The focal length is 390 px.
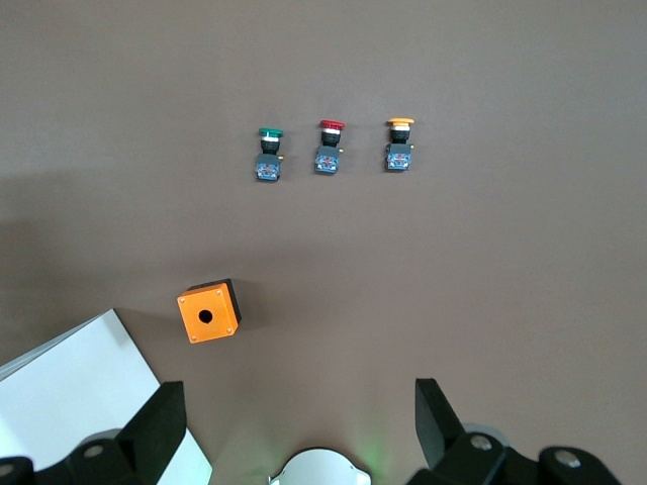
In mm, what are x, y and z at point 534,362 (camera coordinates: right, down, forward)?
(369, 209, 687)

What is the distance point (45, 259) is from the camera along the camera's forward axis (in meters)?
0.653

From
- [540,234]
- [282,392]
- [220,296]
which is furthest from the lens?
[282,392]

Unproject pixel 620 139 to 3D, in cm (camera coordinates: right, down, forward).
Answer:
(47.0, -16.6, 61.8)

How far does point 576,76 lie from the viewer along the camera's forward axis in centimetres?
60.1

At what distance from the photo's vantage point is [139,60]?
0.598m

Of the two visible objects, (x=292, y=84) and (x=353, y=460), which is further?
(x=353, y=460)

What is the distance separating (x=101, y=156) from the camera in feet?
2.047

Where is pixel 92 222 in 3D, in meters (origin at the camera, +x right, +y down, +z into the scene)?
(-0.386, -0.035, 0.643)

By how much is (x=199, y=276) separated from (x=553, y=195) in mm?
600

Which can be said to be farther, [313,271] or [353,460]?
[353,460]

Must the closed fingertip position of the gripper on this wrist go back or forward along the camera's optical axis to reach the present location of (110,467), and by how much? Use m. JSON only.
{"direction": "back", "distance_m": 0.067}

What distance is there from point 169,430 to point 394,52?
60.6 centimetres

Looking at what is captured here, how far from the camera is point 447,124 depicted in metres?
0.615

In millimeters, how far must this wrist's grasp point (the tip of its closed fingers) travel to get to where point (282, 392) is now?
575

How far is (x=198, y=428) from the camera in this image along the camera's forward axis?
70.9 centimetres

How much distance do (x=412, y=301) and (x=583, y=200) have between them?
12.76 inches

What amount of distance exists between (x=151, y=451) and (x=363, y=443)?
0.677 metres

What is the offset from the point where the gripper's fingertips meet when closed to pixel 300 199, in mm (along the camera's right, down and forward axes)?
(-30, -132, 472)

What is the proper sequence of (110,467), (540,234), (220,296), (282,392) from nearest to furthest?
(110,467) → (220,296) → (540,234) → (282,392)

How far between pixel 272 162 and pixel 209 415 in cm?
46.7

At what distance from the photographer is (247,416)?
70.5cm

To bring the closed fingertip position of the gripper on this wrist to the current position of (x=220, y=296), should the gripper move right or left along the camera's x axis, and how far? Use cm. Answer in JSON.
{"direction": "left", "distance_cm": 15.0}

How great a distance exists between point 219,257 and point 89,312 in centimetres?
25.1

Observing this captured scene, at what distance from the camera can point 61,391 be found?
482mm

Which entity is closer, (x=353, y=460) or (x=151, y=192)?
(x=151, y=192)

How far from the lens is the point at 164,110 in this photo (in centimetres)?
61.1
